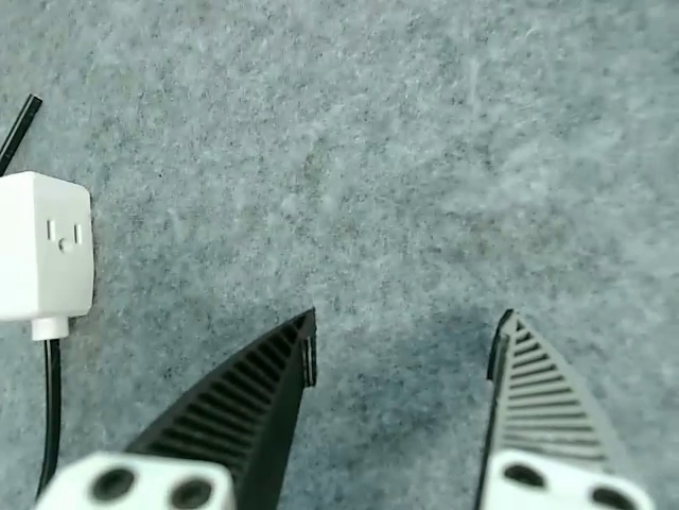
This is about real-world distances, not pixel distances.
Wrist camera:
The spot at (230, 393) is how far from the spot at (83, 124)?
14.3cm
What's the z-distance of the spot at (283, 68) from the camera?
15.9cm
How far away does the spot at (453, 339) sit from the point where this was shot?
13.3cm
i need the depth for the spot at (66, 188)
17.1cm
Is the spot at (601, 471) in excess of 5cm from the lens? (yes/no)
yes
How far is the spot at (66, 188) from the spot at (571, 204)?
16.4cm
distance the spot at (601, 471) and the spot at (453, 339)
6.0cm
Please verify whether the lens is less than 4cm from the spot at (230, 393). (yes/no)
no
